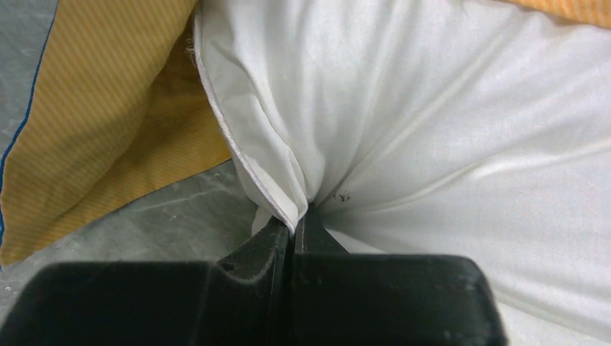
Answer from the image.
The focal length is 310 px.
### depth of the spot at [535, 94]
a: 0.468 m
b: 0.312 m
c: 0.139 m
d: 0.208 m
c

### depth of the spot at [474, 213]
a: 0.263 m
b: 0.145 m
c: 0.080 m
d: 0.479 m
b

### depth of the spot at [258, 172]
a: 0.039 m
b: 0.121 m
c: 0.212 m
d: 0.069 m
b

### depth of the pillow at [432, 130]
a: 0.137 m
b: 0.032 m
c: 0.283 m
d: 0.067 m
a

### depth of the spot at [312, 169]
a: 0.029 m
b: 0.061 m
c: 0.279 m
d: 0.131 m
d

